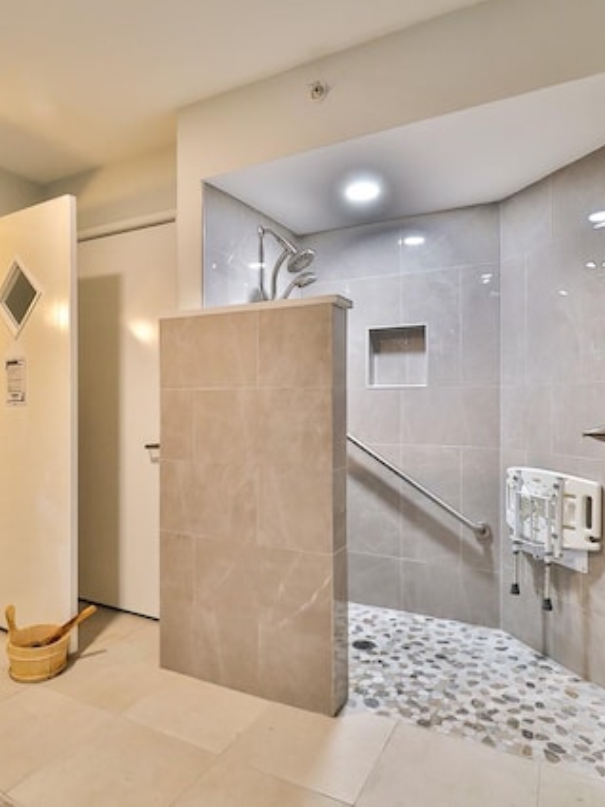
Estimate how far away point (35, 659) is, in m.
2.029
